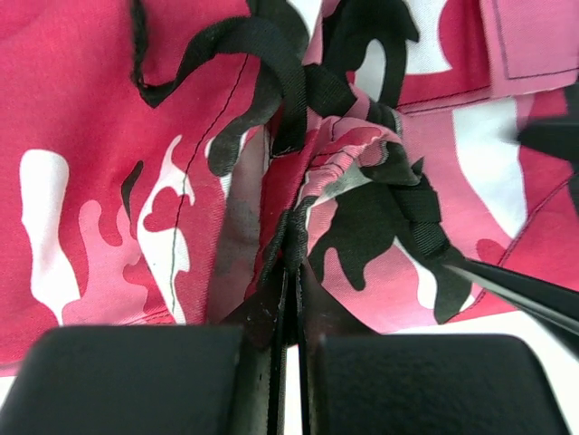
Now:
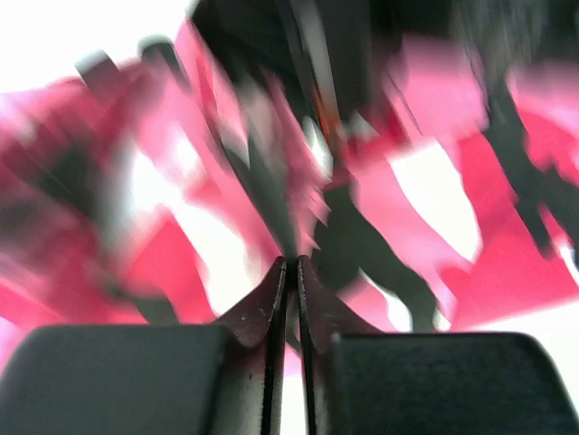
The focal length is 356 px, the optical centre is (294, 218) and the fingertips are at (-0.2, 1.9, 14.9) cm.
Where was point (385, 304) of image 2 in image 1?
[417, 281]
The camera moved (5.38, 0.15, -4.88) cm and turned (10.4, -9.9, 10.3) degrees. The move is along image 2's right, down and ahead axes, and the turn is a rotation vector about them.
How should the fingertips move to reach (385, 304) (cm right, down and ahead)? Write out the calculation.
In image 1: (417, 281)
Lens distortion: small
With the camera's turn undone = (417, 281) rotated by (-10.4, 9.9, -10.3) degrees = (516, 326)
Disparity in x = 516 - 385 = 131 px
Pixels from centre = 516 - 294 = 222 px
Depth = (focal length · move right - pixels from centre · move ahead) / disparity = (356 · 5.38 - 222 · (-4.88)) / 131 = (1915.28 - (-1083.36)) / 131 = 2998.64 / 131 = 22.9 cm
Right of the camera = (x - centre x) · depth / focal length = (385 - 294) · 22.9 / 356 = 5.9 cm
Down from the camera = (y - centre y) · depth / focal length = (304 - 218) · 22.9 / 356 = 5.5 cm
From the fingertips = (right, down, depth) - fingertips = (5.9, 5.5, 22.9) - (-0.2, 1.9, 14.9) = (6.1, 3.6, 8.0) cm
Between the fingers? no
